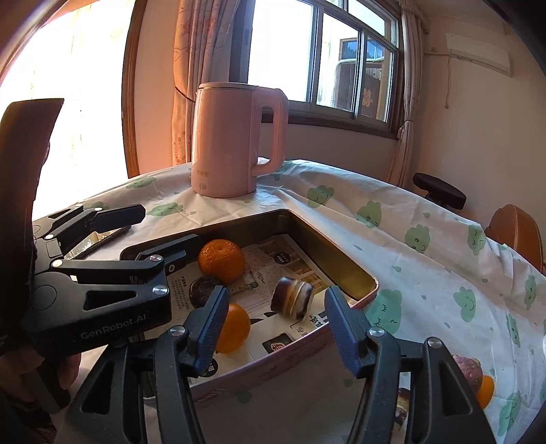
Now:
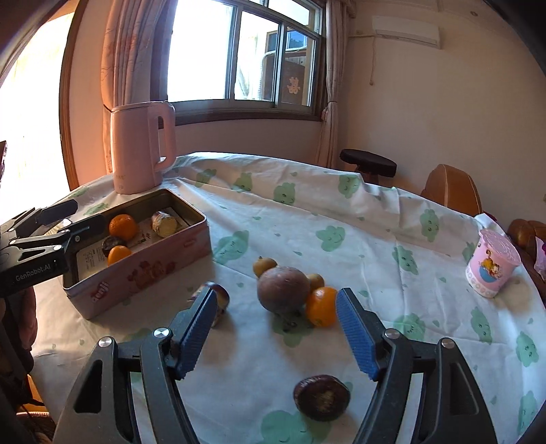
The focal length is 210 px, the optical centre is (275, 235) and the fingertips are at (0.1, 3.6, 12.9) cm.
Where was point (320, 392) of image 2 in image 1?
out of view
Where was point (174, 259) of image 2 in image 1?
[329, 338]
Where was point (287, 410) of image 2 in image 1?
out of view
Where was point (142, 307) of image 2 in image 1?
[276, 410]
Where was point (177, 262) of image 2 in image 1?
[329, 341]
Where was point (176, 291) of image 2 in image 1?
[328, 384]
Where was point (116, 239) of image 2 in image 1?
[215, 283]
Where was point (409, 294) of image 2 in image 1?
[517, 371]
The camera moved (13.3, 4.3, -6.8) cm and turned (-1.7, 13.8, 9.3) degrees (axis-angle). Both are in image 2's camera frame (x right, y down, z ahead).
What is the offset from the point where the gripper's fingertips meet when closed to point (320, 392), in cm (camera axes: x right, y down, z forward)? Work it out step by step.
Same point in image 1: out of view, so can't triangulate
Depth: about 11.1 cm
Right of the camera: about 3.1 cm
Down from the camera: about 10.7 cm
Offset = (right, down, depth) - fingertips = (3.1, 10.7, 11.1) - (0.1, 3.6, 12.9) = (3.0, 7.1, -1.8) cm
If I closed now, would that point be between the fingertips? no
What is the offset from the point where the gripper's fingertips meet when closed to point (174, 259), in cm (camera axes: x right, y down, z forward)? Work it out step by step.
Same point in image 1: (329, 338)
Lens distortion: too large to triangulate
Depth: about 21.9 cm
Right of the camera: about -11.5 cm
Down from the camera: about 2.7 cm
Offset = (right, down, depth) - fingertips = (-11.5, 2.7, 21.9) - (0.1, 3.6, 12.9) = (-11.6, -0.9, 9.0) cm
If I closed now, would that point be between the fingertips? no
